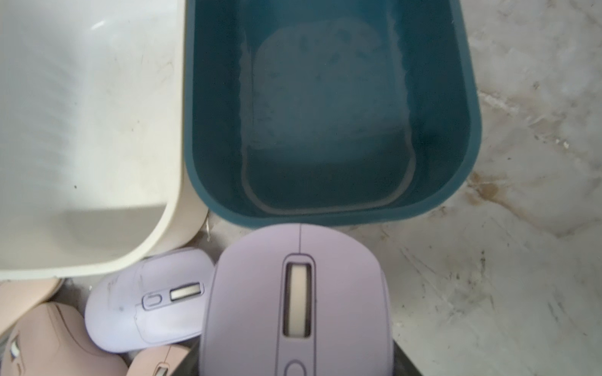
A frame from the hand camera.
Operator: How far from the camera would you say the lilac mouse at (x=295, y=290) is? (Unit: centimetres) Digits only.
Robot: 7.2
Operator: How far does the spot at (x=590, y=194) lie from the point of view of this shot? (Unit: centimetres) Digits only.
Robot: 18.2
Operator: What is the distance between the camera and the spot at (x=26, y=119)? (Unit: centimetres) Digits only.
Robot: 20.0
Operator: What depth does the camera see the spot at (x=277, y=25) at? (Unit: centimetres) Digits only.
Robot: 23.1
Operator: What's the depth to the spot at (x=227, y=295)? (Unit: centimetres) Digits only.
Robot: 7.0
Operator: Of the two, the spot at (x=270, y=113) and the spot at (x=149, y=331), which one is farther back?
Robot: spot at (x=270, y=113)
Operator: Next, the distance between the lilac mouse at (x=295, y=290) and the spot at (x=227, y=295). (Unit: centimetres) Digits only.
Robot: 1.9
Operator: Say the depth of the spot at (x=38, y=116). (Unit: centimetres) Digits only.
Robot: 20.8
